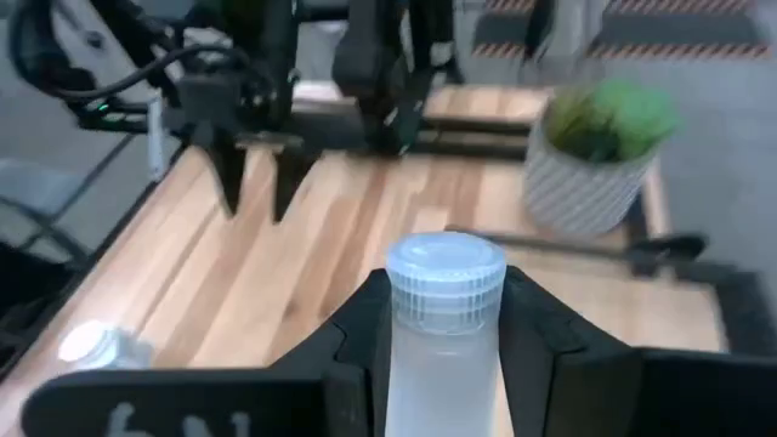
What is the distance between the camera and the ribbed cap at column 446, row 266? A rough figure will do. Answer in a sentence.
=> The ribbed cap at column 446, row 266 is at a depth of 9cm.
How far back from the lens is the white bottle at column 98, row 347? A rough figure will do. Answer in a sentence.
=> From the lens, the white bottle at column 98, row 347 is about 41cm away.
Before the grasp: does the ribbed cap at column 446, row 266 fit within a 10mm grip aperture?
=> No
